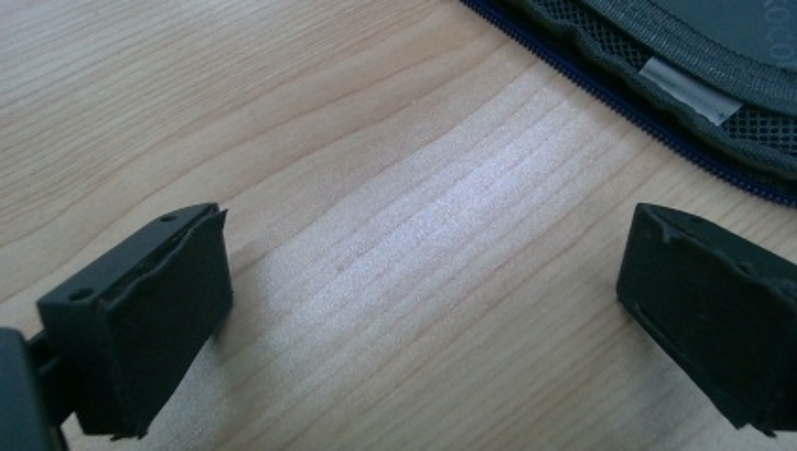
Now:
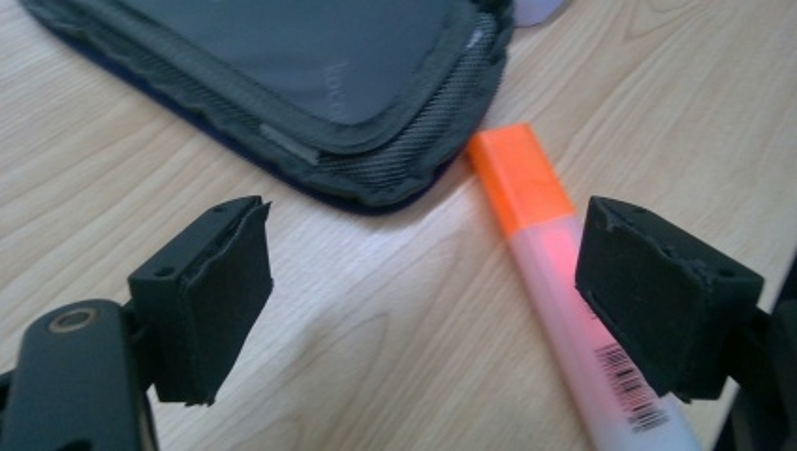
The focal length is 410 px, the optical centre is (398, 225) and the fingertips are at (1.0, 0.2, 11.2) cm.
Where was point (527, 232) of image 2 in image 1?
out of view
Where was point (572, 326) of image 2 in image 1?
out of view
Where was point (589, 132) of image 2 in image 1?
out of view
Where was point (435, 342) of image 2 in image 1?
out of view
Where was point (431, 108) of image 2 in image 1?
out of view
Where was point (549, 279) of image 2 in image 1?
out of view
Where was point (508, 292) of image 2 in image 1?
out of view
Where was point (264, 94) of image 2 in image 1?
[665, 20]
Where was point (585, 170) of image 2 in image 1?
out of view
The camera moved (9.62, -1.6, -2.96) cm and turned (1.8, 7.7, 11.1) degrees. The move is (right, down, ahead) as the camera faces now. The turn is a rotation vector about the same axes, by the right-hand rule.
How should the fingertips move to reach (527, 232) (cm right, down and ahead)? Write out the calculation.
Match in image 1: out of view, so can't triangulate
Depth ≈ 13.5 cm
Right of the camera = (x − centre x) × depth ÷ focal length = (527 − 398) × 13.5 ÷ 410 = 4.2 cm
Down from the camera = (y − centre y) × depth ÷ focal length = (232 − 225) × 13.5 ÷ 410 = 0.2 cm
From the fingertips = (right, down, depth) − fingertips = (4.2, 0.2, 13.5) − (1.0, 0.2, 11.2) = (3.2, 0.0, 2.3) cm
Between the fingers? no
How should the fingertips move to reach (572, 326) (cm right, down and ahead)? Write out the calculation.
Match in image 1: out of view, so can't triangulate
Depth ≈ 12.3 cm
Right of the camera = (x − centre x) × depth ÷ focal length = (572 − 398) × 12.3 ÷ 410 = 5.2 cm
Down from the camera = (y − centre y) × depth ÷ focal length = (326 − 225) × 12.3 ÷ 410 = 3.0 cm
From the fingertips = (right, down, depth) − fingertips = (5.2, 3.0, 12.3) − (1.0, 0.2, 11.2) = (4.2, 2.8, 1.1) cm
Between the fingers? no
